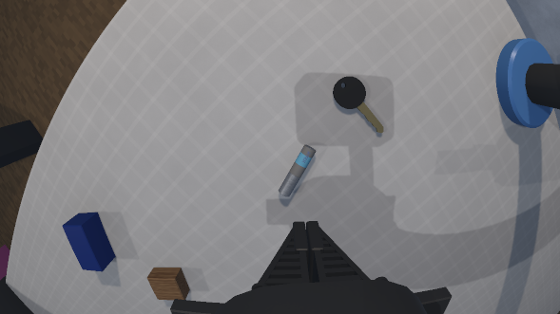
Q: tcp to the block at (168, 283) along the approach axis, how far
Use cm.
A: 7.4 centimetres
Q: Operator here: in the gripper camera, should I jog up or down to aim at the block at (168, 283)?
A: down
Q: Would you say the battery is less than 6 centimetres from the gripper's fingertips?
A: no
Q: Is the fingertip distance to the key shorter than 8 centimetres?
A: no
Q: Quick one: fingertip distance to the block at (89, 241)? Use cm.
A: 22.4 centimetres
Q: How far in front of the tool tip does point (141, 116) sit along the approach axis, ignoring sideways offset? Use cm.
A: 9.6 centimetres
